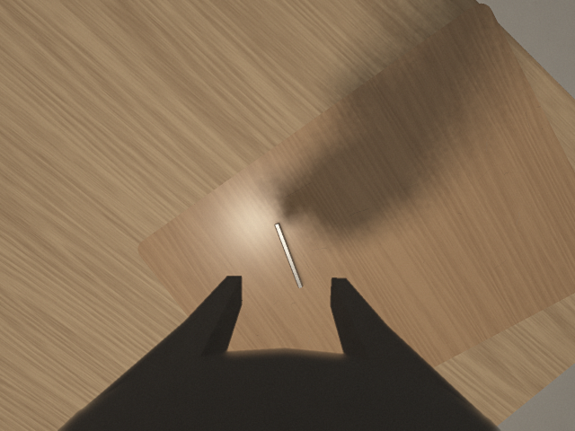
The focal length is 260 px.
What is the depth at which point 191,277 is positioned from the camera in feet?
0.772

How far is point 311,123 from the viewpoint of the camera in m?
0.209

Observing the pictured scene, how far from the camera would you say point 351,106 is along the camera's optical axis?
0.673 ft

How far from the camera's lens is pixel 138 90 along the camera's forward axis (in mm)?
209

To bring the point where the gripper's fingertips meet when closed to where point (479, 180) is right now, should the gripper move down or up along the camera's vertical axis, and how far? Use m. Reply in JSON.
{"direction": "up", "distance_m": 0.066}

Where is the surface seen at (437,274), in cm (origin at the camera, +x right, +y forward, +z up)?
(13.3, 22.6, -5.2)

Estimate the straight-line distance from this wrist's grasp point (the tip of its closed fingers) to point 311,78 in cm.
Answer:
16.6

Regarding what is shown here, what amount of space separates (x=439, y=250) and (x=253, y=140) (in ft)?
0.610

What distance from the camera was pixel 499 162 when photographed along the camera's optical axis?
20.8 cm

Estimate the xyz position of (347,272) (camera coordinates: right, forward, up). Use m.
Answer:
(0.053, 0.229, -0.051)

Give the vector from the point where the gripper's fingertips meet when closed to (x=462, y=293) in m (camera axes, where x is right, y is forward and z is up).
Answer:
(0.156, 0.102, -0.032)

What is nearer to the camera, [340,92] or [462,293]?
[340,92]

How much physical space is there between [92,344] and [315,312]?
22.1 centimetres

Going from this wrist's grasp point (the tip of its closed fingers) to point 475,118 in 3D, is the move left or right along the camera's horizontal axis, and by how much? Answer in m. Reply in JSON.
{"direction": "right", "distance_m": 0.150}

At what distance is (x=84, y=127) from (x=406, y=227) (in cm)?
28.7

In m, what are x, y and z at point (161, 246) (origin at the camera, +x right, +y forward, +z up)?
(-0.114, 0.231, -0.028)

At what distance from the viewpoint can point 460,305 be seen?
0.755ft

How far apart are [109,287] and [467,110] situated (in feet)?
1.139

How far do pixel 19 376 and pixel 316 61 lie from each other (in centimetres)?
41.6

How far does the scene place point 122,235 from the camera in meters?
0.231

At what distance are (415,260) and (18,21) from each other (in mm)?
381

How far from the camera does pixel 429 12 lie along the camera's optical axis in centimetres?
19.2

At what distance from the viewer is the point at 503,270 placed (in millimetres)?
223
